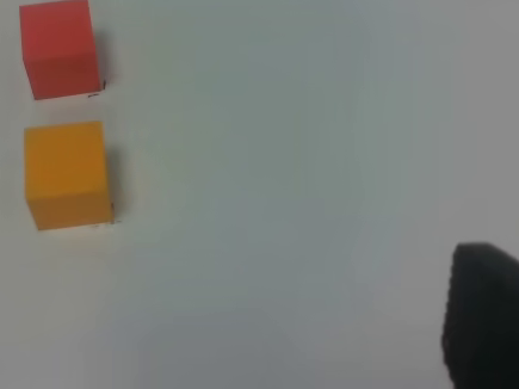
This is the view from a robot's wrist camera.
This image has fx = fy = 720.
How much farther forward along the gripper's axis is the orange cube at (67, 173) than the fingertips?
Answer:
22 cm
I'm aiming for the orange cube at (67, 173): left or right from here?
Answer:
Left
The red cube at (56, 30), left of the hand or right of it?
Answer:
Left
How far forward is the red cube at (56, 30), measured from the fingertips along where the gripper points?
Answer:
29 cm
